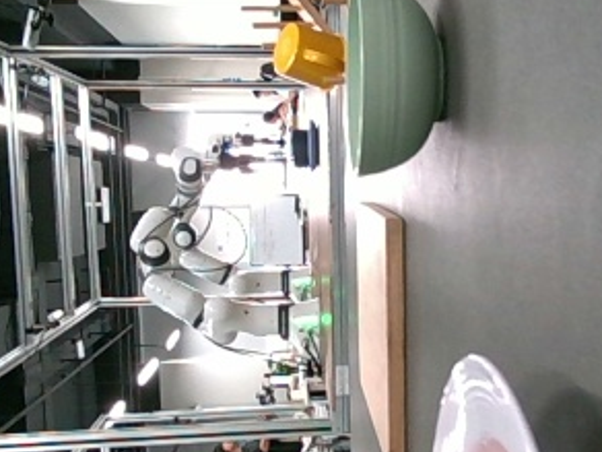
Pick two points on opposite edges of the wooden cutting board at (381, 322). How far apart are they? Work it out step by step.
Physical size ~ 23.6 cm
Opposite edges: (381, 209), (381, 450)
Size in pixels = 450 - 209 = 241 px
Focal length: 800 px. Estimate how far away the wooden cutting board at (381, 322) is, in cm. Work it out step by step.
Depth = focal length * physical size / size in pixels = 800 * 23.6 / 241 = 78.3 cm
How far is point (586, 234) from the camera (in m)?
0.277
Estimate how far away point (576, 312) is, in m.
0.287
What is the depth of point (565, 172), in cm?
29.5
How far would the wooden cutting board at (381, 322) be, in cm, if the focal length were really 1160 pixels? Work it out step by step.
Depth = focal length * physical size / size in pixels = 1160 * 23.6 / 241 = 113.6 cm
